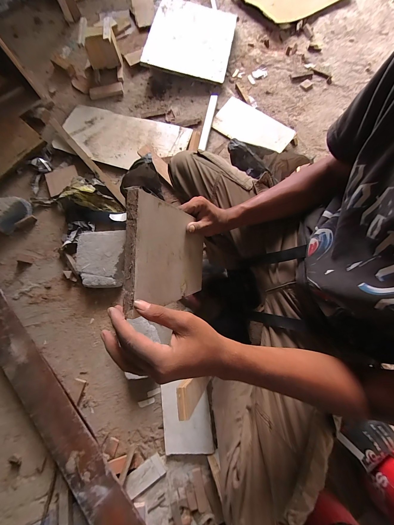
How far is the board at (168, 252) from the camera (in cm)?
36.1
